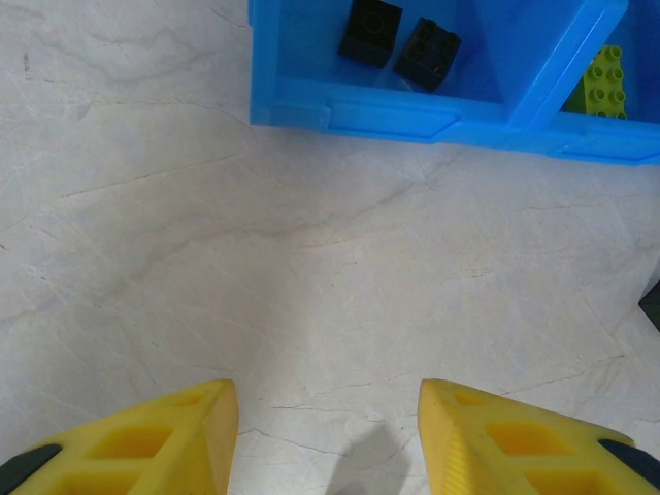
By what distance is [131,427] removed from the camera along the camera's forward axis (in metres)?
0.070

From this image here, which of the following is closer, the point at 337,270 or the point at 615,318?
the point at 337,270

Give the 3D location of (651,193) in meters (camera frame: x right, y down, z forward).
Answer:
(0.251, -0.043, 0.307)

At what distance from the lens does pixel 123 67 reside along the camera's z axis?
9.60 inches

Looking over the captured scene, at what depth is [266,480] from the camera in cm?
23.6

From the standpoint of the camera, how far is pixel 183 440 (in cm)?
6.4

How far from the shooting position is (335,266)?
0.256 metres

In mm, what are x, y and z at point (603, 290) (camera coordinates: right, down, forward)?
(203, 30, 291)

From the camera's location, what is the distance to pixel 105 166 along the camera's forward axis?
237mm

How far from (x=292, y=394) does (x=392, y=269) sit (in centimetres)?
9.9

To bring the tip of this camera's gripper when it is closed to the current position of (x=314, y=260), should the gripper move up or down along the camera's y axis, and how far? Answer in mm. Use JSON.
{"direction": "up", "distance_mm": 28}

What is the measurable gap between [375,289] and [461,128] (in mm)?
109

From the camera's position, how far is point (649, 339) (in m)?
0.294

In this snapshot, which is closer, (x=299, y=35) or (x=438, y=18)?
(x=299, y=35)

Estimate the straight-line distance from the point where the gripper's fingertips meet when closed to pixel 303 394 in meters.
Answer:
0.161

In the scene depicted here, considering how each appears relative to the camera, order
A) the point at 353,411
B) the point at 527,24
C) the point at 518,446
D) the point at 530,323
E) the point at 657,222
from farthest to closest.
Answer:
the point at 657,222 > the point at 530,323 > the point at 353,411 > the point at 527,24 > the point at 518,446

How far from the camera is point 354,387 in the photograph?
0.251 meters

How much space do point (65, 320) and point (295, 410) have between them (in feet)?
0.463

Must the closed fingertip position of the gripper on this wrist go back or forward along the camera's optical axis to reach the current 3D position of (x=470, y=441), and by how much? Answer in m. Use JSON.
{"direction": "back", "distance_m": 0.029}

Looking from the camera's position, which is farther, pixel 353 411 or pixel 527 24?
pixel 353 411

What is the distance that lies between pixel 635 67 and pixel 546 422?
0.361 meters

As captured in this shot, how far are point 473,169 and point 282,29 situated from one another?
0.159 meters

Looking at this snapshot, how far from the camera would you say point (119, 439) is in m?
0.069

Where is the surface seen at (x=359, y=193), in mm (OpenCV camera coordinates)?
(23, -36, 264)

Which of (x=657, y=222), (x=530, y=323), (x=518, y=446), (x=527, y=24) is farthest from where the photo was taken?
(x=657, y=222)

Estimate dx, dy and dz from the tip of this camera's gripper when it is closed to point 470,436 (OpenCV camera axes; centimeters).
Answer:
(2.3, -0.5, -2.8)

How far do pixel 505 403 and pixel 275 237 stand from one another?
7.48 inches
